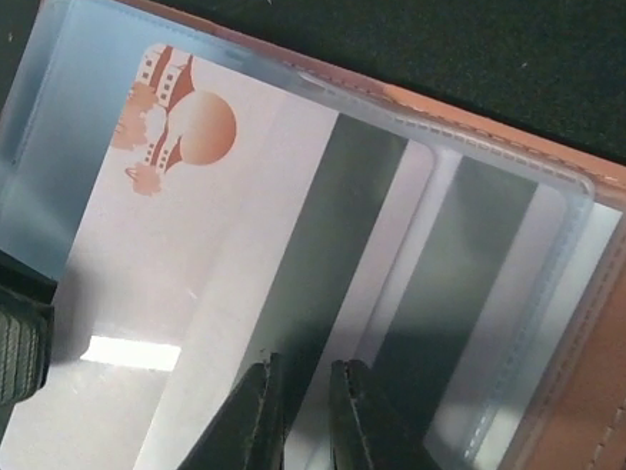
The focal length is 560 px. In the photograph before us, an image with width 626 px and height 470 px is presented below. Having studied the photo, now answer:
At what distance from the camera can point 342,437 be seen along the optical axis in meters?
0.08

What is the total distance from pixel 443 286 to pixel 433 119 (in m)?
0.03

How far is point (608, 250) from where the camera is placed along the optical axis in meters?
0.08

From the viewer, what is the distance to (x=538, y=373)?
8.7 cm

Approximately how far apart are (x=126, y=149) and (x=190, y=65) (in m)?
0.02

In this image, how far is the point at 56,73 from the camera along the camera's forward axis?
0.13 metres

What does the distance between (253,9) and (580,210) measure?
3.08 inches

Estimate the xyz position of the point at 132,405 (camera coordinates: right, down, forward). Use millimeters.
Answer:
(-34, 32, 106)

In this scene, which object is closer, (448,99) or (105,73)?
(448,99)

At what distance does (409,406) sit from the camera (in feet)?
0.31

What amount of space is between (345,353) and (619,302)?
0.04 meters

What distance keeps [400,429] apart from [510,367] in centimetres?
2.8

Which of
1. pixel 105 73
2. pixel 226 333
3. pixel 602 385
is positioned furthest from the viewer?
pixel 105 73

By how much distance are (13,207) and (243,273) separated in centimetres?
7.3

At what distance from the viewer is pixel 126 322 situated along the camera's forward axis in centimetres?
10.6

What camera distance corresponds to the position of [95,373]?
106 millimetres

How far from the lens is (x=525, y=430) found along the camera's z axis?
8.8cm

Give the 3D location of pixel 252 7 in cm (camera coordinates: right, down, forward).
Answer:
(-1.3, -5.0, 12.0)

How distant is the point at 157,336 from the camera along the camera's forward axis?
0.11 meters

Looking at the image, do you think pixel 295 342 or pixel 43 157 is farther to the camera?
pixel 43 157

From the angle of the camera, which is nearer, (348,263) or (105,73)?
(348,263)

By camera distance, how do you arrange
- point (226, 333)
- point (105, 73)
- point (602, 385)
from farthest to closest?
1. point (105, 73)
2. point (226, 333)
3. point (602, 385)

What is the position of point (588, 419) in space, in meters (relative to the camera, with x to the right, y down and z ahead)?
(0.040, 0.027, 0.084)
